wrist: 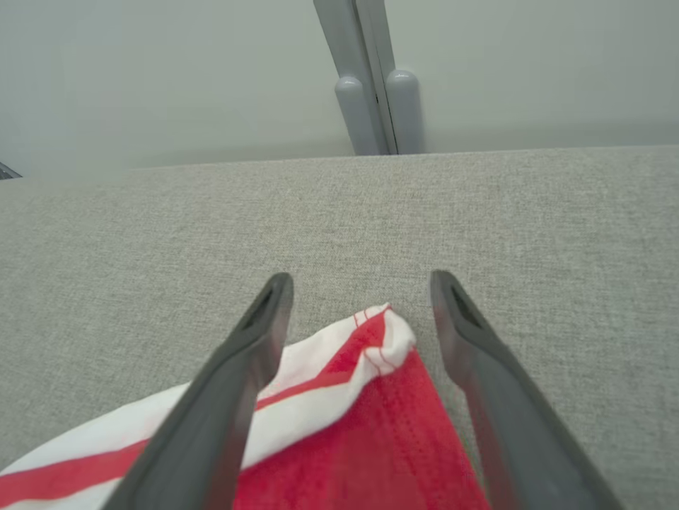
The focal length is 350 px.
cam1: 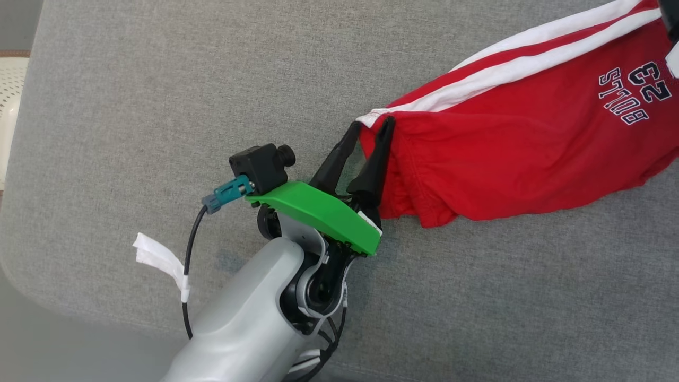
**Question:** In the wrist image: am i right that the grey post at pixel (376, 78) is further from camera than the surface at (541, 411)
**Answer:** Yes.

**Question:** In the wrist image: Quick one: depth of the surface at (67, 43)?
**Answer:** Roughly 19.7 inches.

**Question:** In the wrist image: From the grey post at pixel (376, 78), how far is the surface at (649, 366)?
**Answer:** Roughly 16.7 inches.

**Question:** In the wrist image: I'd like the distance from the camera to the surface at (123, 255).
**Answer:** Roughly 8.4 inches.

